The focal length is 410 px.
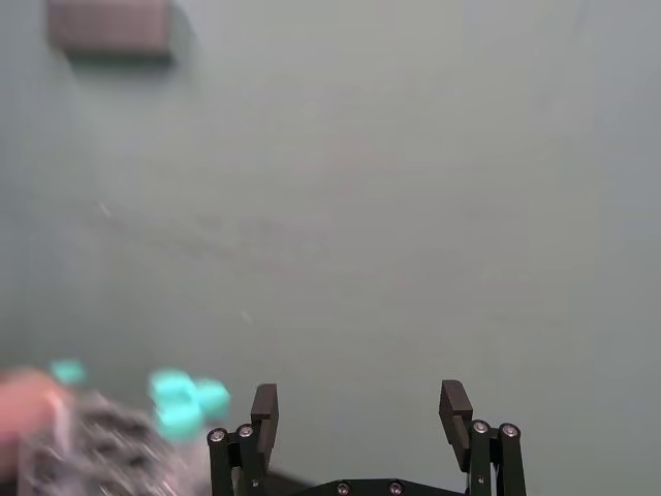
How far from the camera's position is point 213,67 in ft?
2.249

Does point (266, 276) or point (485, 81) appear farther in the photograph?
point (266, 276)

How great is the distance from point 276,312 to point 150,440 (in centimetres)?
40.8

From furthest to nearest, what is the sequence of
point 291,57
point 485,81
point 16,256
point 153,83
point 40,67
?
point 16,256 → point 40,67 → point 153,83 → point 291,57 → point 485,81

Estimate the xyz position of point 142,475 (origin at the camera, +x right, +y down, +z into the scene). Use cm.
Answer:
(-15.6, 18.9, 33.5)

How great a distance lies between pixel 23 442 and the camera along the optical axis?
343 millimetres

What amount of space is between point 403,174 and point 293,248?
22.5 centimetres

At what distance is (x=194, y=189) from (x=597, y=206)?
25.76 inches

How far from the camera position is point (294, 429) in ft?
2.578

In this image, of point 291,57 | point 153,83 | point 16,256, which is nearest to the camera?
point 291,57

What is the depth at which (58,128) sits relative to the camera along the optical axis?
2.584 feet

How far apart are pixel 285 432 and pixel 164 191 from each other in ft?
1.696

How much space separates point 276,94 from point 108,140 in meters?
0.347

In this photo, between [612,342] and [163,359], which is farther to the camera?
[163,359]

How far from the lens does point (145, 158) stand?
752 millimetres

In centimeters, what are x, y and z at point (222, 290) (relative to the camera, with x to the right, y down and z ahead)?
(-20.2, 7.9, 76.5)

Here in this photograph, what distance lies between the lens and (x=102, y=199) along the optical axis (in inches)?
31.23

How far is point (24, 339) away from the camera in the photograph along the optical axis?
3.037 feet

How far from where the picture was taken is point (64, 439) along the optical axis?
34.5cm

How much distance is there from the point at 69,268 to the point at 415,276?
0.711 metres

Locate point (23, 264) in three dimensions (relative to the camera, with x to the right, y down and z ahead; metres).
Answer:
(-0.669, 0.033, 0.880)

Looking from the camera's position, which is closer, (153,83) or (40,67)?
(153,83)

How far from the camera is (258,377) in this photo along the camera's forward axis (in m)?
0.783
